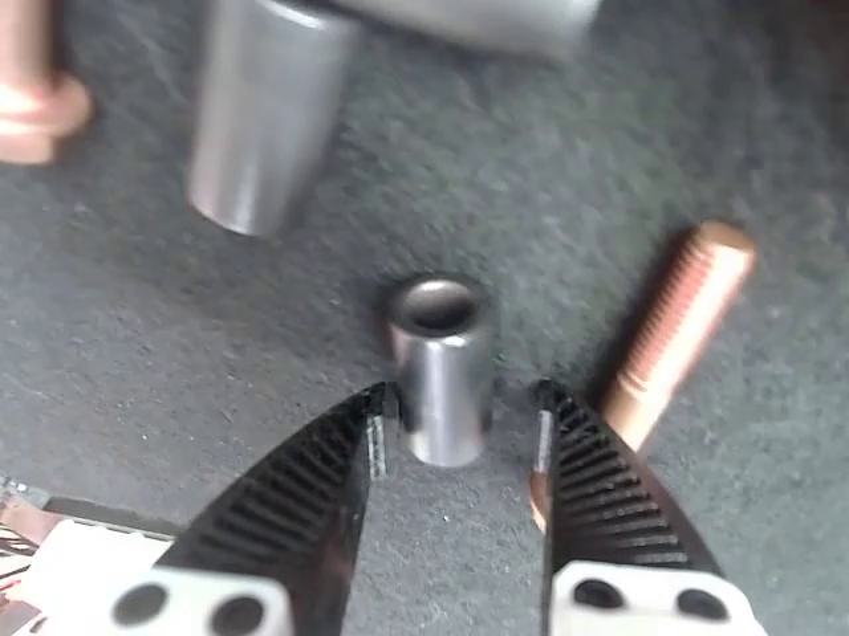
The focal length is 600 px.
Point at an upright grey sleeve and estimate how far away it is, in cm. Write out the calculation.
Position in the image: (439, 365)
Edges: (395, 372), (493, 370)
Apparent span = sqrt((493 - 395)^2 + (372 - 370)^2) = 98 px
Actual span ≈ 2.0 cm
Depth = focal length * actual span / apparent span = 600 * 2.0 / 98 = 12.2 cm
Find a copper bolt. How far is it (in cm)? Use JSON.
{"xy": [675, 331], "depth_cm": 10.8}
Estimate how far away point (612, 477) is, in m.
0.101
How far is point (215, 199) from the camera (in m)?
0.101
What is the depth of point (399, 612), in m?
0.216
